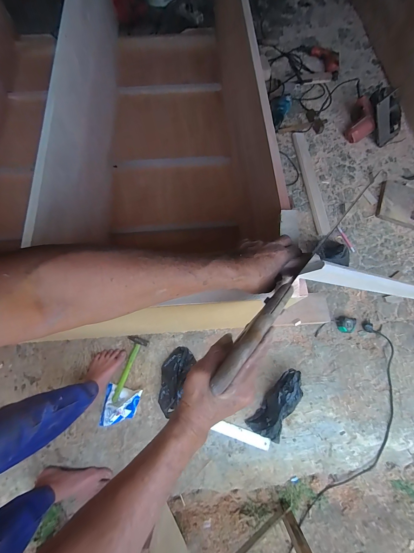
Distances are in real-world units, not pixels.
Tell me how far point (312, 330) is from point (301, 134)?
41.69 inches

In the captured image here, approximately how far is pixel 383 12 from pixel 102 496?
256.9cm

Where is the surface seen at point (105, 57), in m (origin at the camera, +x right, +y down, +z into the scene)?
(-0.492, -1.055, 1.152)

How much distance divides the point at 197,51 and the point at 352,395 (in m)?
1.948

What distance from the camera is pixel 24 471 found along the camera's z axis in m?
0.845

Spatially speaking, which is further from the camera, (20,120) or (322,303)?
(20,120)

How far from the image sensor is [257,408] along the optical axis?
2.955 feet

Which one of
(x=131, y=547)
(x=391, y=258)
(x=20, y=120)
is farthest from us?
(x=20, y=120)

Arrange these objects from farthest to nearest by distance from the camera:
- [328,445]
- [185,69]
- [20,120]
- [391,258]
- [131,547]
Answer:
[185,69], [20,120], [391,258], [328,445], [131,547]

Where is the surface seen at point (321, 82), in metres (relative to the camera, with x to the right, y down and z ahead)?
(0.683, -1.157, 1.425)

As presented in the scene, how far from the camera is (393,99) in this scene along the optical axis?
1.160 m

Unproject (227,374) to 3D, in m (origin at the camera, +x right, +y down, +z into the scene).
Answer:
(0.024, 0.112, 0.273)

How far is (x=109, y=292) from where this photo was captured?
9.33 inches

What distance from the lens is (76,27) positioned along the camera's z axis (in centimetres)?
89.7

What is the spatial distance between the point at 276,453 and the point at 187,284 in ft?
2.970

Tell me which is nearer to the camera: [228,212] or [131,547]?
[131,547]

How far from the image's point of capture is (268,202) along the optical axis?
37.73 inches

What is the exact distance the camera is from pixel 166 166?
3.816 ft

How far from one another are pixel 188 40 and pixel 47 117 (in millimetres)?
1231

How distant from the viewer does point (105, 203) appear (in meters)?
1.075

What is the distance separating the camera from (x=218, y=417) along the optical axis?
0.928 ft

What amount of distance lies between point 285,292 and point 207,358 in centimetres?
13.3

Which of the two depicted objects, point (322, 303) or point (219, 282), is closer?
point (219, 282)
